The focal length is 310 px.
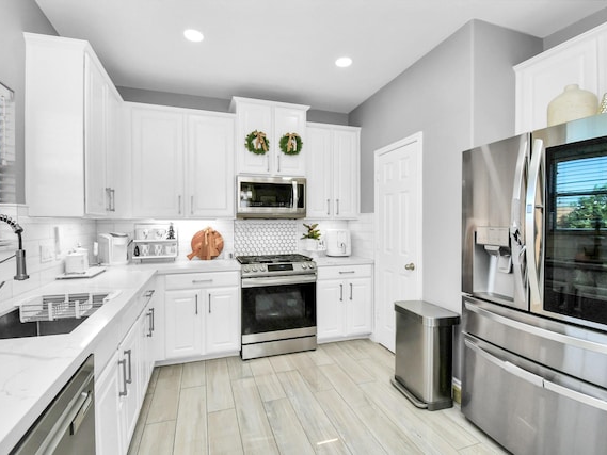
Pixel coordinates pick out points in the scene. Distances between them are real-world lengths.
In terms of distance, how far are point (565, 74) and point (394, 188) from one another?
59.4 inches

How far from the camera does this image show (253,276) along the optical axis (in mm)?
3054

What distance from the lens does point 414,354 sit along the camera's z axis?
7.74 feet

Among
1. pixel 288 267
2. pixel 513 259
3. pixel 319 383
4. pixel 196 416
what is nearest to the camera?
pixel 513 259

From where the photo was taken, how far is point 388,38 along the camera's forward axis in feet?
8.21

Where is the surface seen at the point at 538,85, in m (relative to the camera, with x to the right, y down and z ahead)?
(1.65, -1.00, 2.21)

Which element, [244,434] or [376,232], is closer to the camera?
[244,434]

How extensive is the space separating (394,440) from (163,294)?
84.9 inches

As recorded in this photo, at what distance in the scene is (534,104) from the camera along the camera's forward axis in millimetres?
2229

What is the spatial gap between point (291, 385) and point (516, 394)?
5.21ft

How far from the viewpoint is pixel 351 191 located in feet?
12.7

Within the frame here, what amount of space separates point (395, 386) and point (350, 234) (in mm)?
1941

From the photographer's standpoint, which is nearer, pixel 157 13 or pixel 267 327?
pixel 157 13

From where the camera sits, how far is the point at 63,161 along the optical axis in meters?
2.01

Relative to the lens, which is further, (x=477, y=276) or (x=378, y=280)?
(x=378, y=280)

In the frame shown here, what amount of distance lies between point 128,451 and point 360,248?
288cm

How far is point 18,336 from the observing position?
5.00 feet

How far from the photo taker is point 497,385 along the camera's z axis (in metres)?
1.86

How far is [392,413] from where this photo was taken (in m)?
2.22

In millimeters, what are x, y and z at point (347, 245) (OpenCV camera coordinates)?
(533, 221, 3835)

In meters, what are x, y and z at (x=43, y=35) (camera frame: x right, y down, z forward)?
(-1.60, -1.18, 1.93)

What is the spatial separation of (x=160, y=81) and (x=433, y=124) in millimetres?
2695

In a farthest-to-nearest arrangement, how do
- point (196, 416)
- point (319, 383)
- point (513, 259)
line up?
point (319, 383), point (196, 416), point (513, 259)
